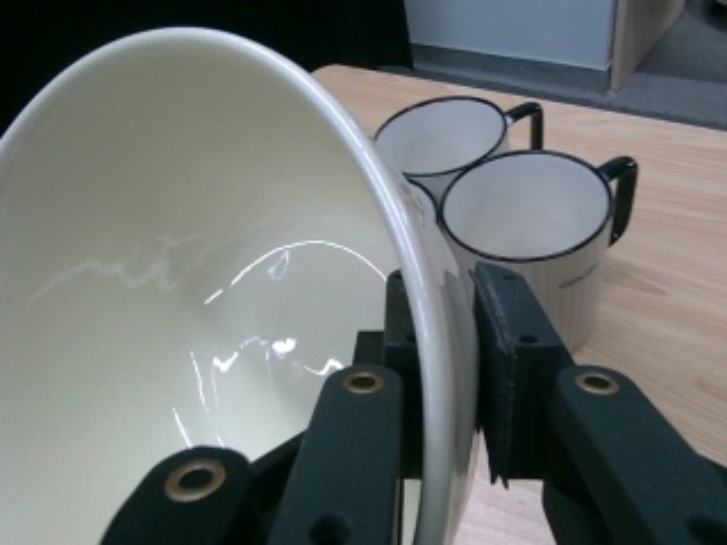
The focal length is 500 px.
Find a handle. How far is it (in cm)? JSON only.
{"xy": [621, 169], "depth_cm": 27.8}
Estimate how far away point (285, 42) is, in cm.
151.6
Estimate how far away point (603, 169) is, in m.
0.278
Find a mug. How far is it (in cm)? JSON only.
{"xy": [532, 214], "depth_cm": 29.0}
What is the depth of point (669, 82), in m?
1.472
